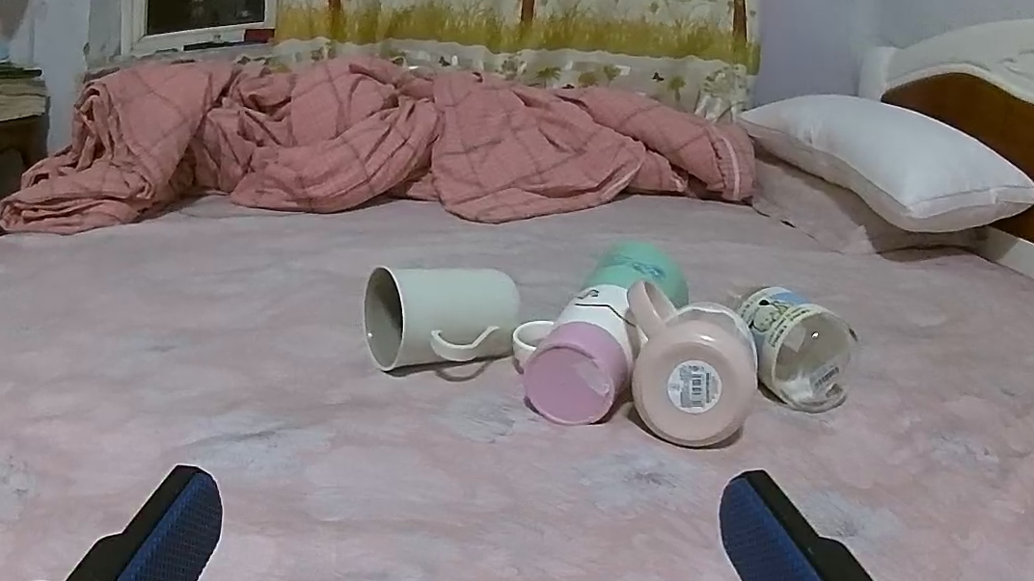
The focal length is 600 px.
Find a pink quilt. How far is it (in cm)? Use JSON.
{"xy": [326, 137], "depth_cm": 107.2}
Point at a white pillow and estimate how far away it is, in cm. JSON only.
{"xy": [921, 171], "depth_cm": 76.1}
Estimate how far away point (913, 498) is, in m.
0.274
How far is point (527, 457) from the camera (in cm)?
35.3
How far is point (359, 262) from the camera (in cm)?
74.8
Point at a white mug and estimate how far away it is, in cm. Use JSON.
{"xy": [418, 315], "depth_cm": 43.9}
